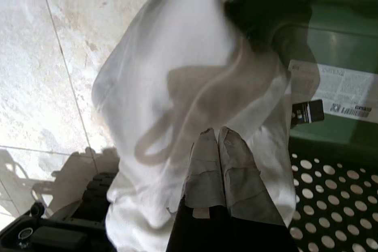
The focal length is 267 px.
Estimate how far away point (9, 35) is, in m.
0.47
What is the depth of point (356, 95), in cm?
40.0
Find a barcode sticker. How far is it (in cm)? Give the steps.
Pixel: (356, 93)
Edge pixels: (352, 118), (360, 71)
Size in pixels = √((360 − 352)² + (118 − 71)²) = 48 px
Actual size ≈ 7.5 cm
Depth = focal length × actual size / size in pixels = 267 × 7.5 / 48 = 41.7 cm
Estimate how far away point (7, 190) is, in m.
0.80
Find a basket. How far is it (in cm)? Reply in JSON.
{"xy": [360, 133], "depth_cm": 43.2}
